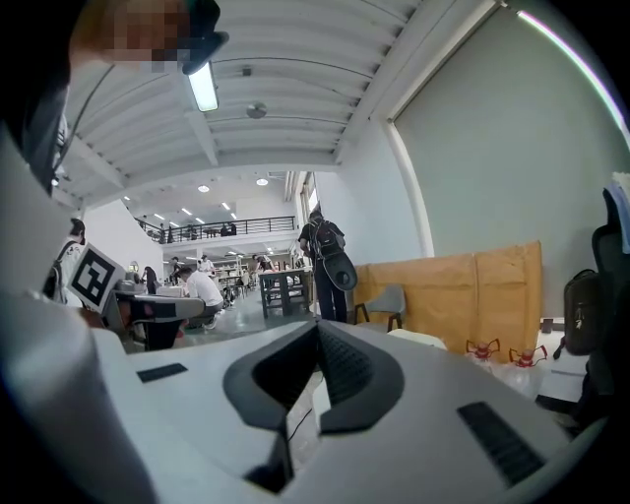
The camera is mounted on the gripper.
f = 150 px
distance camera pixel x=381, y=221
Answer in cm. 154cm
distance camera pixel x=273, y=153
Answer in cm. 196cm
distance camera pixel x=385, y=280
Answer in cm. 148cm
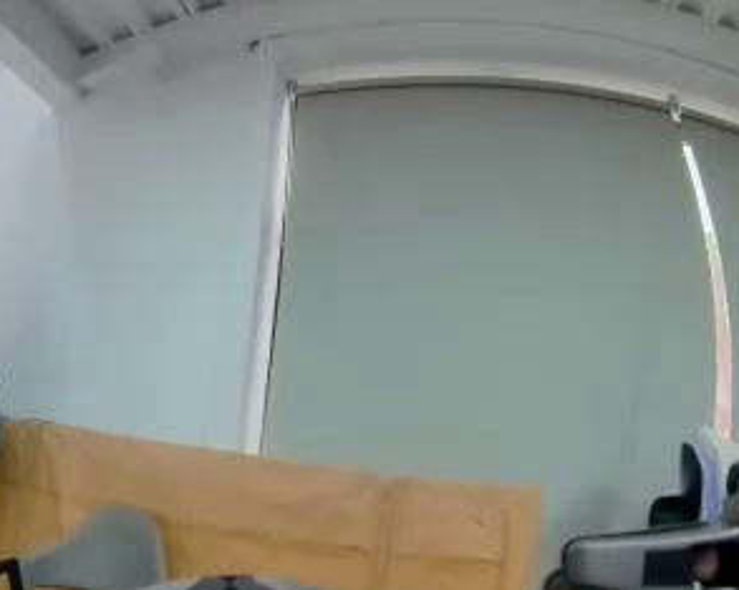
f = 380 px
distance camera pixel x=76, y=490
Answer in cm. 84cm
distance camera pixel x=18, y=578
Answer in cm. 51cm
distance camera pixel x=74, y=268
Answer in cm. 120cm
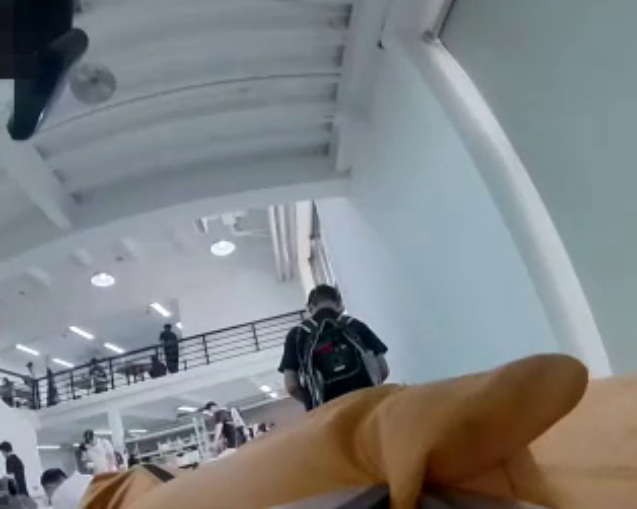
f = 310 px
distance camera pixel x=516, y=317
Answer in cm. 77cm
distance camera pixel x=392, y=134
Answer in cm. 149cm
distance camera pixel x=615, y=424
Answer in cm. 38cm
